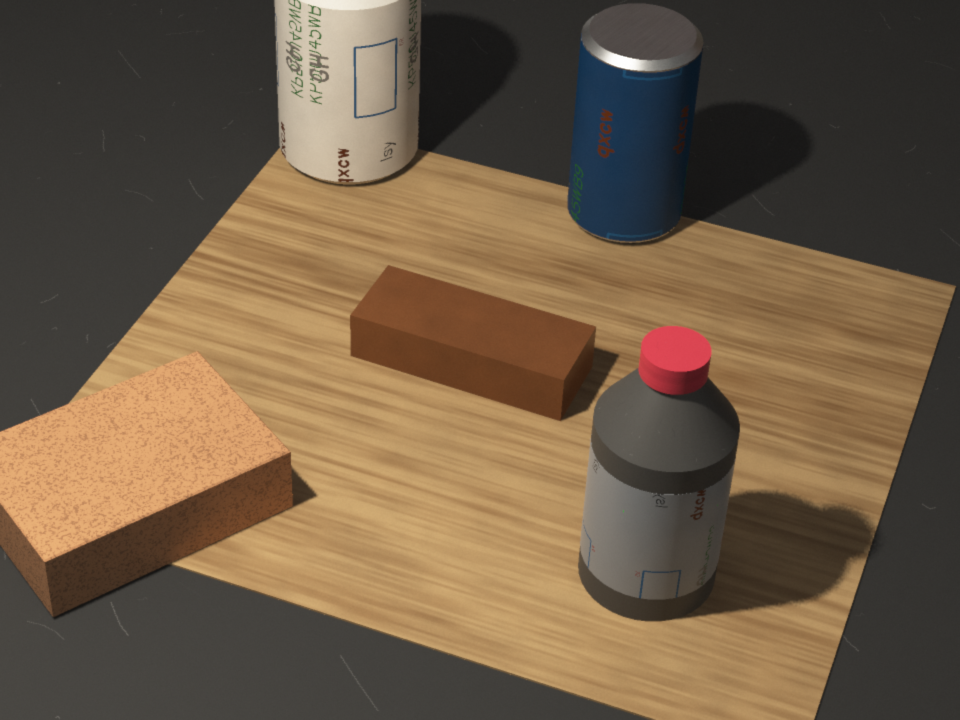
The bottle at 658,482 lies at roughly 84.8 centimetres from the camera.
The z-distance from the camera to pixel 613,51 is 104.7 centimetres.
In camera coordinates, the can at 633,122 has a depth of 106.2 centimetres.
